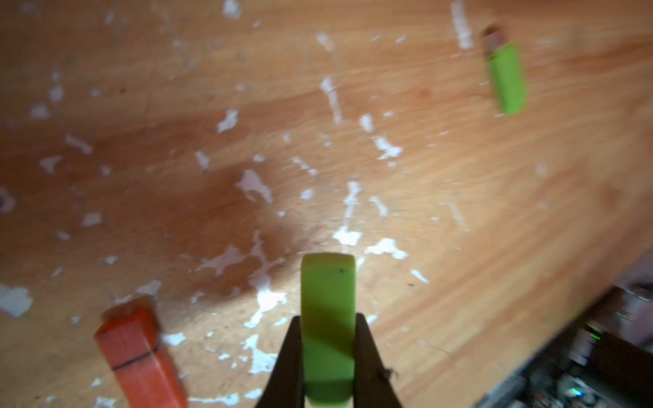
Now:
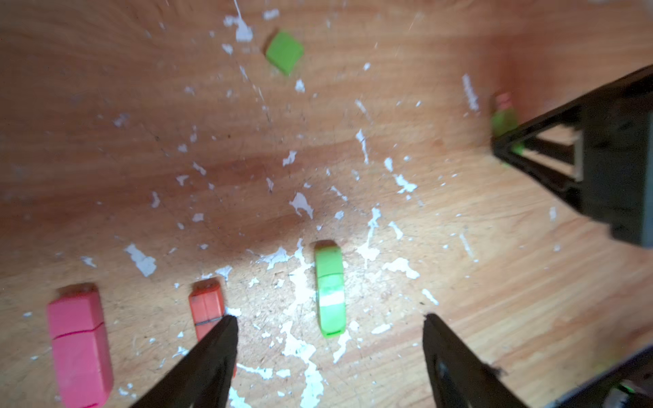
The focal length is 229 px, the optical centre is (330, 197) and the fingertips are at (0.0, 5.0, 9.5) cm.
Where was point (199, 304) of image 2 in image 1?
[113, 342]
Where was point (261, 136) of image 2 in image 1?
[178, 88]
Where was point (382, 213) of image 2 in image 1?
[361, 187]
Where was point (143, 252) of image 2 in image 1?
[3, 282]
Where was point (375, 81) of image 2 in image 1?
[344, 5]
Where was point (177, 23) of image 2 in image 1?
out of view
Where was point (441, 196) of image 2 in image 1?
[429, 160]
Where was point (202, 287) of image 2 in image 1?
[118, 315]
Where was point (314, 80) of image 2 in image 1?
[253, 0]
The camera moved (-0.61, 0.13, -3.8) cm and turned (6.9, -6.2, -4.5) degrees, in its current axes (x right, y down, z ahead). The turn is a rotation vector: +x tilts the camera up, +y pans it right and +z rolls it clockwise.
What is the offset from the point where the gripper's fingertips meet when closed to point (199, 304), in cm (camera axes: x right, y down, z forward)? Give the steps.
Match in image 1: (113, 342)
Lens distortion: small
Corrected for the turn = (113, 342) rotated by (-6.9, 6.2, 4.5) degrees = (130, 350)
Parallax in x = 130 - 199 = -69 px
Pixels from centre = 130 - 330 = -200 px
Depth = (focal length * move right - pixels from centre * move ahead) / parallax = (229 * (-0.61) - (-200) * (-3.8)) / (-69) = (-139.69 - 760) / (-69) = -899.69 / (-69) = 13.0 cm
Right of the camera ≈ -7.5 cm
Down from the camera ≈ 5.7 cm
From the fingertips = (right, down, depth) - fingertips = (-7.5, 5.7, 13.0) - (0.0, 5.0, 9.5) = (-7.5, 0.7, 3.5) cm
Is that point where the fingertips would close? no
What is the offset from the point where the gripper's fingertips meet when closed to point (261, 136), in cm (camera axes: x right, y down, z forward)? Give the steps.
Match in image 1: (178, 88)
Lens distortion: small
Corrected for the turn = (178, 88) rotated by (-6.9, 6.2, 4.5) degrees = (224, 116)
Parallax in x = 224 - 261 = -37 px
Pixels from centre = 224 - 330 = -106 px
Depth = (focal length * move right - pixels from centre * move ahead) / parallax = (229 * (-0.61) - (-106) * (-3.8)) / (-37) = (-139.69 - 402.8) / (-37) = -542.49 / (-37) = 14.7 cm
Right of the camera ≈ -4.4 cm
Down from the camera ≈ -3.7 cm
From the fingertips = (right, down, depth) - fingertips = (-4.4, -3.7, 14.7) - (0.0, 5.0, 9.5) = (-4.4, -8.7, 5.2) cm
Is that point where the fingertips would close? no
